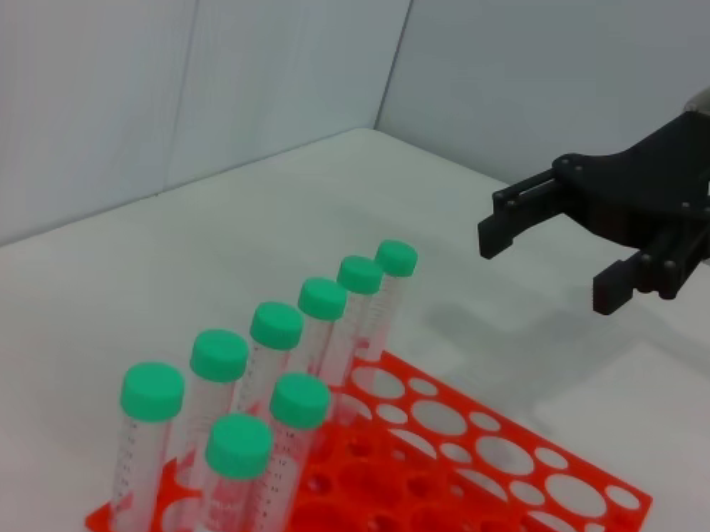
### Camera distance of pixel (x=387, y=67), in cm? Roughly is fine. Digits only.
97

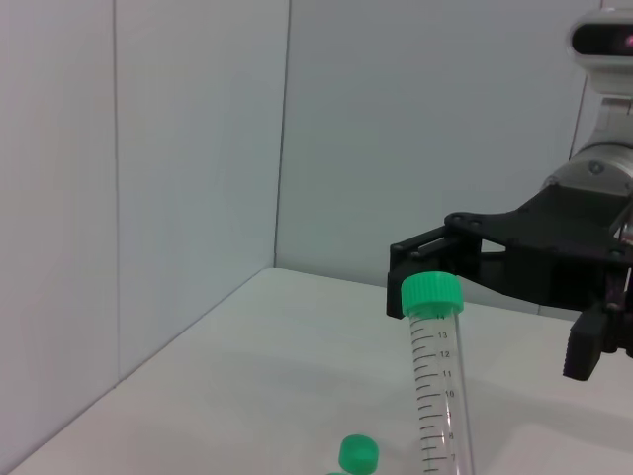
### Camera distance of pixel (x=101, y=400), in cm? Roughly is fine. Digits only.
54

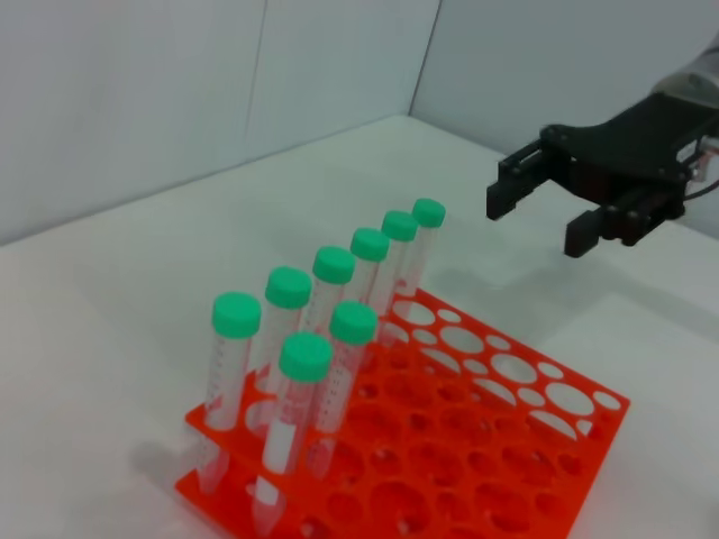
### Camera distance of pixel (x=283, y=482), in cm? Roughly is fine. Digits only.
29

